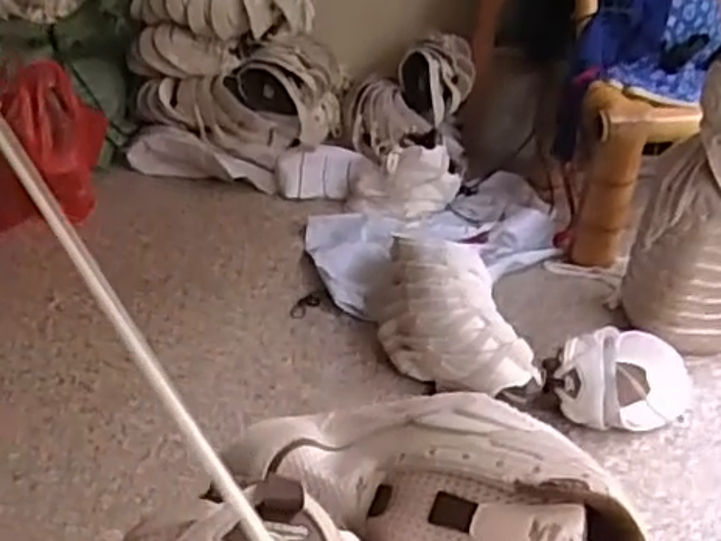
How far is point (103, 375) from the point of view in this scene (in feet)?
4.300

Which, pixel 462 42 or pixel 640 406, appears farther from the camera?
pixel 462 42

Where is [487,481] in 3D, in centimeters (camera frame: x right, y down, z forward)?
(5.6, 9.2, 39.0)

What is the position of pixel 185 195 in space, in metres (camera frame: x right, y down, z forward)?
(-0.371, -0.160, 1.863)

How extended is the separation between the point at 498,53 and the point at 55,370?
4.168 ft

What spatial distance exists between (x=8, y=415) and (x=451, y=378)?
0.632 meters

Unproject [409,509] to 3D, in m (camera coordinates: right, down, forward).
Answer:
(0.022, 0.108, 0.400)

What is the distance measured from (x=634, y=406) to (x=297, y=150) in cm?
95.4

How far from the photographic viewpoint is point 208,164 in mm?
1883

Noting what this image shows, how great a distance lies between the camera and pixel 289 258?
5.516 feet

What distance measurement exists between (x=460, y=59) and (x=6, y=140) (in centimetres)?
184.5

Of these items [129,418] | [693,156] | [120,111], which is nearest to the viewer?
[129,418]

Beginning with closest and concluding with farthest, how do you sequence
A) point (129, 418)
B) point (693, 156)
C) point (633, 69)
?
point (129, 418), point (693, 156), point (633, 69)

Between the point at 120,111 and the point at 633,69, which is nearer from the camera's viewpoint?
the point at 633,69

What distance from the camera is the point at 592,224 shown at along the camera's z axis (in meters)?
1.668

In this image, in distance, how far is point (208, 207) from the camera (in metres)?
1.841

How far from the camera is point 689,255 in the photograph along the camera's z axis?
4.608ft

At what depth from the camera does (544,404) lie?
1326 millimetres

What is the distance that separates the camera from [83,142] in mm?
1749

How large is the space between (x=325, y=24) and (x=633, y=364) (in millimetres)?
1226

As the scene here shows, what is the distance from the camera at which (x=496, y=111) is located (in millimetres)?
2143

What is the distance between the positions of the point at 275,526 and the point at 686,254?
1195mm

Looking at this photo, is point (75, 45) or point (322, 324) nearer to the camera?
point (322, 324)
